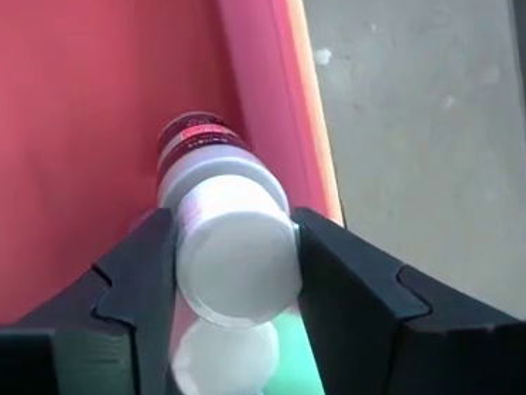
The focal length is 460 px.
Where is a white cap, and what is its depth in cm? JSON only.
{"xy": [238, 264], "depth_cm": 8.9}
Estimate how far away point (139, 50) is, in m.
0.199
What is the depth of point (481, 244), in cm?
129.9
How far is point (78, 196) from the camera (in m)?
0.198
